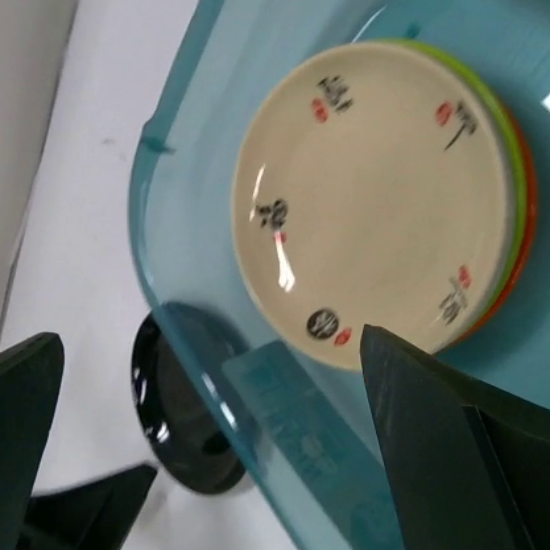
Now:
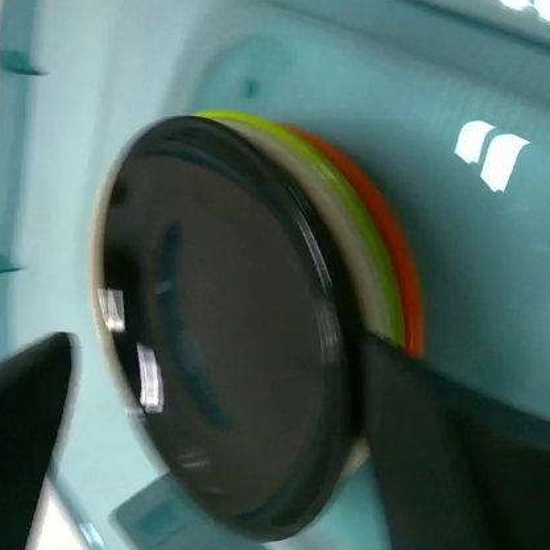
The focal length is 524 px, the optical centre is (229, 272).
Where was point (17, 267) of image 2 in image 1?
[169, 149]
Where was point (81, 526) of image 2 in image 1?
[200, 375]
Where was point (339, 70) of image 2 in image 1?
[503, 25]
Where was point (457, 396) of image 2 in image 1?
on the gripper
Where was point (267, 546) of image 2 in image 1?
[343, 415]
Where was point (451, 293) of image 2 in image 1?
out of view
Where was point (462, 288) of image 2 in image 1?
out of view
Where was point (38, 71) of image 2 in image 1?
out of view
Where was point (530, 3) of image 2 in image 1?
out of view
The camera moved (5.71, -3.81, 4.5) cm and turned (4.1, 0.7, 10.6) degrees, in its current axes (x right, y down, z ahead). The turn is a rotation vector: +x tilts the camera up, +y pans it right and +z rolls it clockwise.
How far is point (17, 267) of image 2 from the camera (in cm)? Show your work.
In image 1: (169, 149)
Lens distortion: small
With the camera's turn undone = (169, 149) rotated by (-4.1, -0.7, -10.6) degrees = (145, 201)
Parallax in x = 145 - 17 = 128 px
Pixels from centre = 145 - 229 = -84 px
Depth = (focal length · move right - pixels from centre · move ahead) / parallax = (524 · 5.71 - (-84) · 4.5) / 128 = (2992.04 - (-378)) / 128 = 3370.04 / 128 = 26.3 cm
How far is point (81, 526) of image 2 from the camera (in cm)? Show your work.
In image 1: (200, 375)
Lens distortion: small
With the camera's turn undone = (200, 375) rotated by (-4.1, -0.7, -10.6) degrees = (216, 419)
Parallax in x = 216 - 81 = 135 px
Pixels from centre = 216 - 229 = -13 px
Depth = (focal length · move right - pixels from centre · move ahead) / parallax = (524 · 5.71 - (-13) · 4.5) / 135 = (2992.04 - (-58.5)) / 135 = 3050.54 / 135 = 22.6 cm
